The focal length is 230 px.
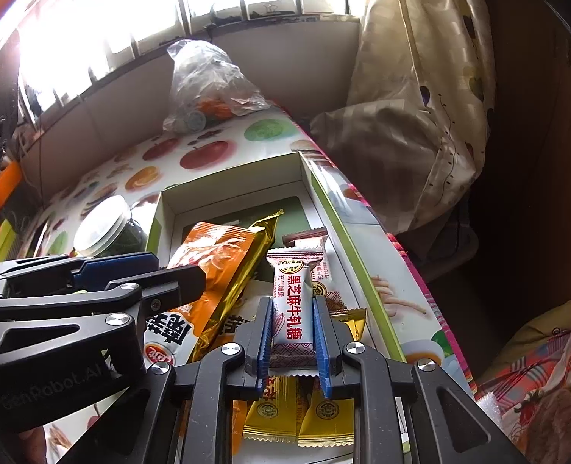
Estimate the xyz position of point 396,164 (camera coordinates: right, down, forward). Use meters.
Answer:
(0.236, -0.146, 0.445)

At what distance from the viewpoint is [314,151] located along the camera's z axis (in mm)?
287

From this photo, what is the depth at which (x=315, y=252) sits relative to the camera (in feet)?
0.44

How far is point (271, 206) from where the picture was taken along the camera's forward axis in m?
0.22

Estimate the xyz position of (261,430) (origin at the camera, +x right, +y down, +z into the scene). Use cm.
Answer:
(-1.4, 10.7, 9.2)

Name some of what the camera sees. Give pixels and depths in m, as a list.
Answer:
- box [231,182]: 0.223 m

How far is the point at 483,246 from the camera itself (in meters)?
0.53

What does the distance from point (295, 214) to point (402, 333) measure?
132mm

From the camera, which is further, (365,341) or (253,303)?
(253,303)

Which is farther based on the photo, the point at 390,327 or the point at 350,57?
the point at 350,57

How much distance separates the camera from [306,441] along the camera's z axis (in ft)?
0.27

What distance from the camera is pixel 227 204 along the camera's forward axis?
230 mm

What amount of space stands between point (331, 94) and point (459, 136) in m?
0.36

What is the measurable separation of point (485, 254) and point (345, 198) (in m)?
0.66

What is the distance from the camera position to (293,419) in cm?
9.2

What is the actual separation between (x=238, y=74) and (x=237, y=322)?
0.39m

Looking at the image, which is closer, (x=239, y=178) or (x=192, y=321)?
(x=192, y=321)

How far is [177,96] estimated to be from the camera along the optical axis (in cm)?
36.7
